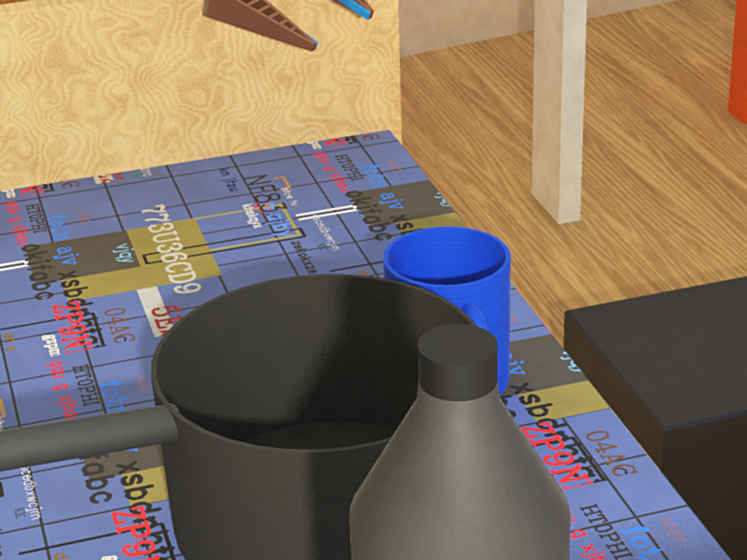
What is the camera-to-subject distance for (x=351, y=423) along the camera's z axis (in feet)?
3.72

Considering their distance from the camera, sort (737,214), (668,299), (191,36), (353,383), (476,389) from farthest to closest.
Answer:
(737,214), (668,299), (191,36), (353,383), (476,389)

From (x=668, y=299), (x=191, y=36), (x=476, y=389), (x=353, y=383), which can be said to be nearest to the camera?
(x=476, y=389)

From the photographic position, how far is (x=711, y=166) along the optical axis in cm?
338.2

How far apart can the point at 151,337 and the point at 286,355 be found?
0.583ft

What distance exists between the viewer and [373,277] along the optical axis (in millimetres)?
1081

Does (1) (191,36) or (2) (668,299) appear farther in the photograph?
(2) (668,299)

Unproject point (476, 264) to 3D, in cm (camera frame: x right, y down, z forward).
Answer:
(7.3, -1.1, 118.3)

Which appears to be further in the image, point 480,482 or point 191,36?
point 191,36

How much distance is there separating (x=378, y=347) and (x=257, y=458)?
0.20m

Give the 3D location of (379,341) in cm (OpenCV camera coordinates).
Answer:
(0.4, 4.0, 110.0)

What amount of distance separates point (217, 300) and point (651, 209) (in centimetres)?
225.8

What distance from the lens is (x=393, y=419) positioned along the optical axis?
44.23 inches

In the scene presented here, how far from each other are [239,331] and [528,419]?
208 mm

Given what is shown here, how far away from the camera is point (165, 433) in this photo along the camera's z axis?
0.95m

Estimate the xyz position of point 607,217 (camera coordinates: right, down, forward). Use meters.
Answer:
(0.445, -0.118, 3.201)

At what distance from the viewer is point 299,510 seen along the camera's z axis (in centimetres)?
93.4

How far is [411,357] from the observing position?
1092mm

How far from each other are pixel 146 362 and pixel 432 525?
61.5 centimetres

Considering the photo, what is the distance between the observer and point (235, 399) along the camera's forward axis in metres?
1.10

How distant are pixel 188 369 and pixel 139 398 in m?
0.13

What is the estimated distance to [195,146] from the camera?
151.1cm
